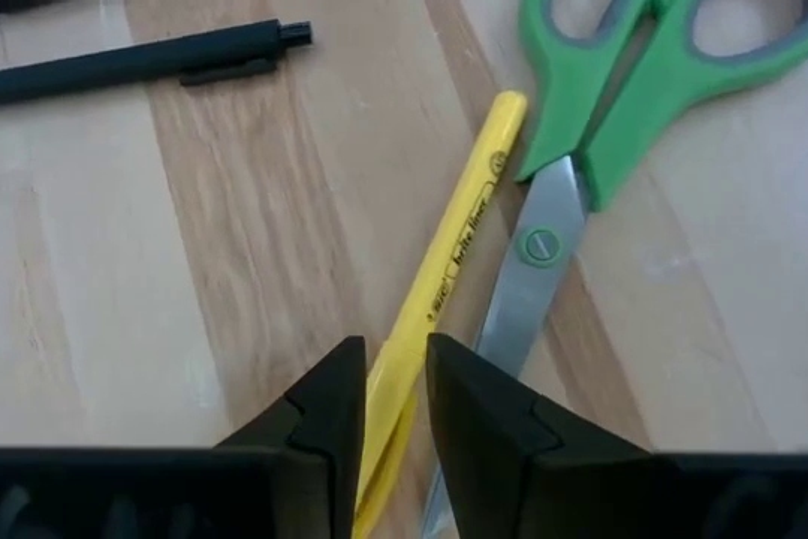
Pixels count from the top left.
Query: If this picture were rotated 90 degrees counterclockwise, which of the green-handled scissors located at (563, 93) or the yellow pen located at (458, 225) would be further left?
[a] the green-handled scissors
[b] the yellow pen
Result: [a] the green-handled scissors
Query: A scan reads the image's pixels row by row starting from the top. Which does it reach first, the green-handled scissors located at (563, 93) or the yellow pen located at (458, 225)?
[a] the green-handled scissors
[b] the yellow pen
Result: [a] the green-handled scissors
